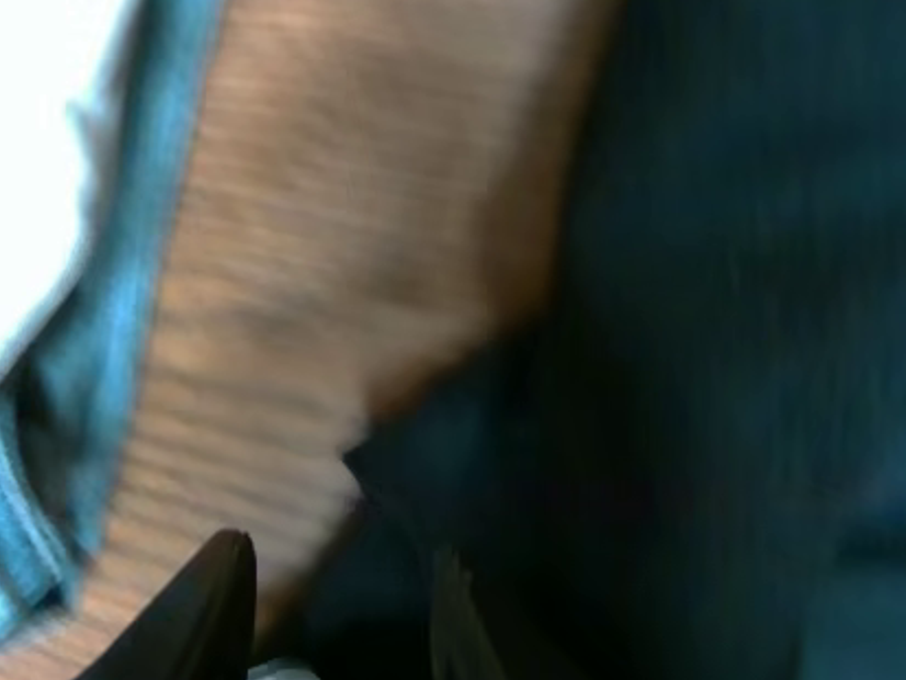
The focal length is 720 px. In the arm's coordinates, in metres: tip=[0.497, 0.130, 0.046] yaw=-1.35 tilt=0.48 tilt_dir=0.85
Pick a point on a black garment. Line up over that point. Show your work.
Black garment: at (729, 468)
Spot straight below the gripper: (411, 475)
Gap right in the picture ≈ 0.053 m
Gap up in the picture ≈ 0.010 m
Picture right, in the arm's axes = (cos(yaw), sin(yaw)) = (cos(-1.35), sin(-1.35)) = (0.219, -0.976)
Picture up, in the arm's axes = (-sin(yaw), cos(yaw)) = (0.976, 0.219)
Move = gap right · picture right + gap up · picture up = 0.053 · (0.219, -0.976) + 0.010 · (0.976, 0.219) = (0.021, -0.050) m
Goal = tip + move = (0.497, 0.130) + (0.021, -0.050) = (0.518, 0.080) m
Length of the move = √(0.021² + (-0.050)²) = 0.054 m
Lined up already (within 0.02 m)? 0.054 ≥ 0.02, so no
